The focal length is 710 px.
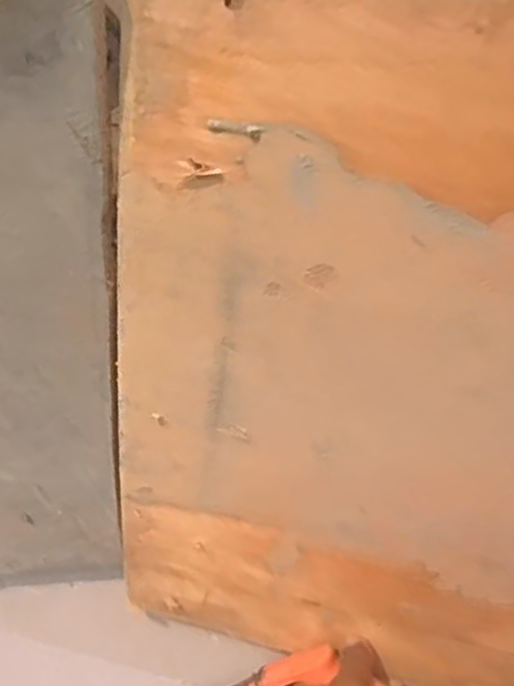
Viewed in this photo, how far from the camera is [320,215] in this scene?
372 millimetres

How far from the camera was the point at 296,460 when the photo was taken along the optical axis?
1.536ft

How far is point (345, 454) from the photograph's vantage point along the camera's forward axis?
0.46 meters

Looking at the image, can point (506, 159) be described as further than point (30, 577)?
No

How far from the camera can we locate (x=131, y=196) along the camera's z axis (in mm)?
378

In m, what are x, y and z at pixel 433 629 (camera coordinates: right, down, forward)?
(0.128, 0.214, 0.544)

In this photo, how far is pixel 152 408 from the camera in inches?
18.03

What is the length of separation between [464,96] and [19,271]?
9.66 inches

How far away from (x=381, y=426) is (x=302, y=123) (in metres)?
0.18

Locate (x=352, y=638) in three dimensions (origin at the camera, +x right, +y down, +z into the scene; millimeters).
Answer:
(75, 237, 572)

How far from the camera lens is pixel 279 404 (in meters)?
0.44

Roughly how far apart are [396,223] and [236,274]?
8.3 cm

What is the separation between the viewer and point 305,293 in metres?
0.40

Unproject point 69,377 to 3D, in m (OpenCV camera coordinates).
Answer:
(-0.124, 0.023, 0.457)

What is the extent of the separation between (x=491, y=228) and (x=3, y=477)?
382 millimetres

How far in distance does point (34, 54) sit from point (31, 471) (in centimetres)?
31.1

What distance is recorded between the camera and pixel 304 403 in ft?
1.43

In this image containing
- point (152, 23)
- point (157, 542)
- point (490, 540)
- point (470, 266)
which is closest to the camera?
point (152, 23)

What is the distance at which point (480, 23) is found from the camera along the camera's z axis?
0.32 m

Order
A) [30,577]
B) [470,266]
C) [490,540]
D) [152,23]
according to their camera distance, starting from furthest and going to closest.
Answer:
[30,577], [490,540], [470,266], [152,23]

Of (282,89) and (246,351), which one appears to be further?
(246,351)

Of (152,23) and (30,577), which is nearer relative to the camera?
(152,23)

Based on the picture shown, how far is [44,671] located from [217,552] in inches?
15.62
